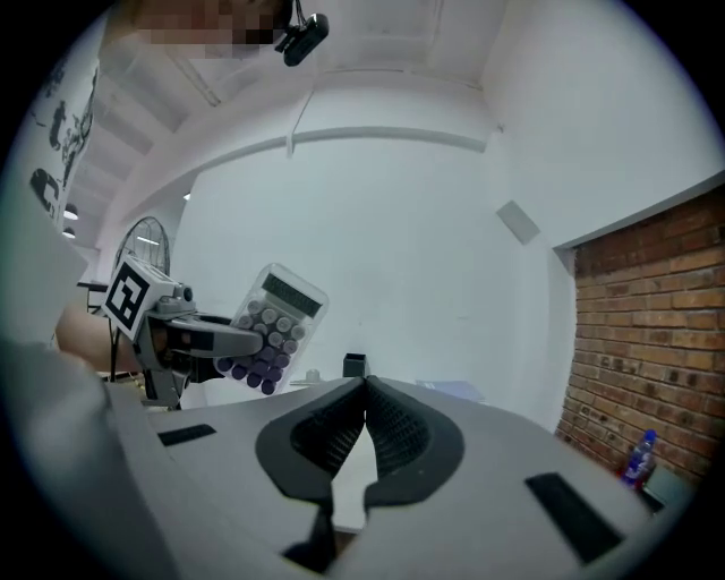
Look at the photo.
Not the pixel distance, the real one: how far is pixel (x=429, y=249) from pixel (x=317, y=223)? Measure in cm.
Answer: 59.7
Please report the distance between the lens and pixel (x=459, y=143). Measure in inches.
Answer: 33.0
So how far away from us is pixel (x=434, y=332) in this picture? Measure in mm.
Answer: 762
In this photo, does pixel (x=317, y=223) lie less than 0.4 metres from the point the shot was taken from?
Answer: no
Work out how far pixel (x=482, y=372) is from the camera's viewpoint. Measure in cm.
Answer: 71.7
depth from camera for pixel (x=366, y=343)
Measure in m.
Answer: 0.785
